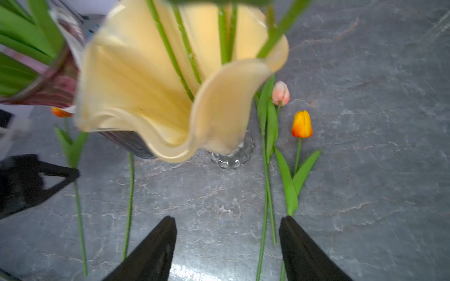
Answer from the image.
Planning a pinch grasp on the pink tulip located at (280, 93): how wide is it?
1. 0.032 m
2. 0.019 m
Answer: 1. 0.032 m
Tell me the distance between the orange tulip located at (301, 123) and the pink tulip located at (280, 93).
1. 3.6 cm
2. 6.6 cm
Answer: 2. 6.6 cm
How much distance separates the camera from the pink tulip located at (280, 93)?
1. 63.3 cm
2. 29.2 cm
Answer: 2. 29.2 cm
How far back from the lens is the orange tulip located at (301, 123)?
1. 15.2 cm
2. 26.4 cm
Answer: 2. 26.4 cm
